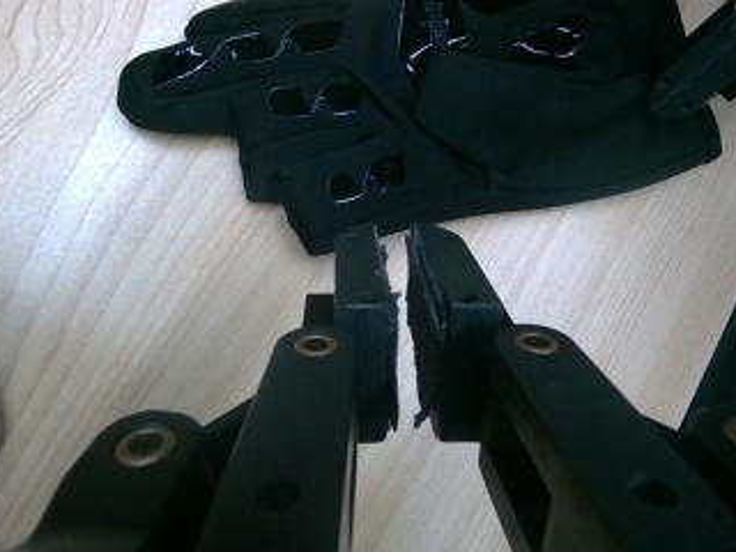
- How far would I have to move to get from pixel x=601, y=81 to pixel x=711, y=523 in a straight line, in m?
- 0.190 m.
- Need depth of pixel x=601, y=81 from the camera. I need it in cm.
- 19.7 cm.
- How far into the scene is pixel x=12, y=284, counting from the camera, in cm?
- 15.8 cm.
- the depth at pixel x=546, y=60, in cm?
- 19.0 cm.
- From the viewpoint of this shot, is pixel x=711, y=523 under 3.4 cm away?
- No.
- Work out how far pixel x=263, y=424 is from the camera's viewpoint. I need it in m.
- 0.061 m.
